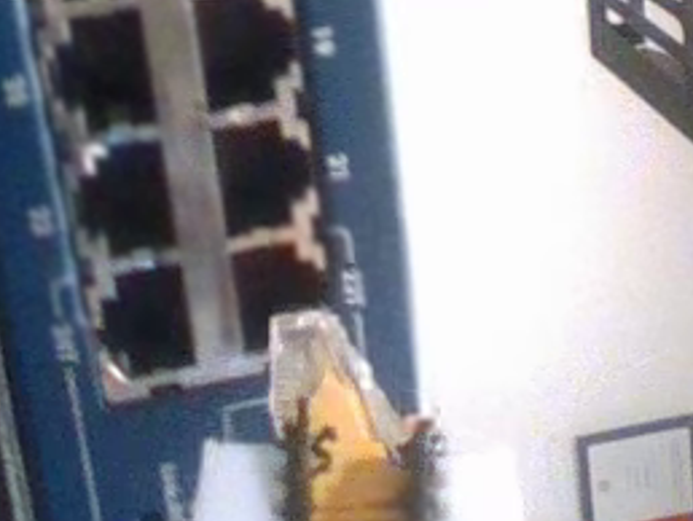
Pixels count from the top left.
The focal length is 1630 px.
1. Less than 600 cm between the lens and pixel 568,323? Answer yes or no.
yes
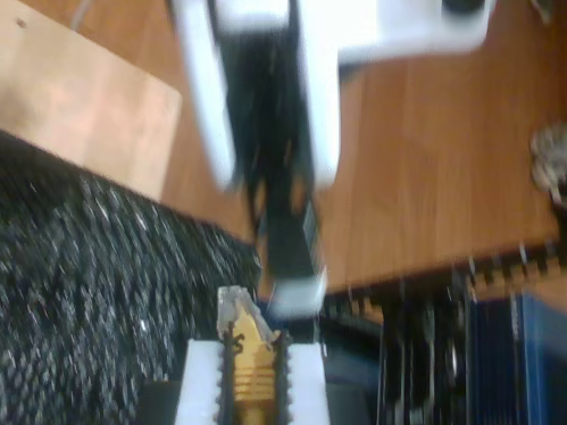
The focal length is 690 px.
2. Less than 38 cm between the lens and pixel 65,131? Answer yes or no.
no
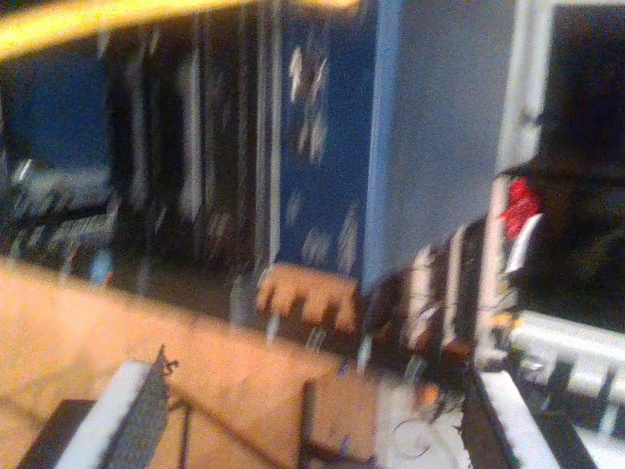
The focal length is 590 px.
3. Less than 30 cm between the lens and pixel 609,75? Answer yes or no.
no
